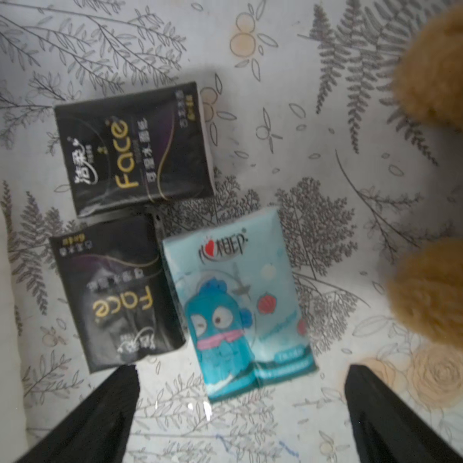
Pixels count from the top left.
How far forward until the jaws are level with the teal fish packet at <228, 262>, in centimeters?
3.3 centimeters.

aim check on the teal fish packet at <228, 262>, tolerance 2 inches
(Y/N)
Y.

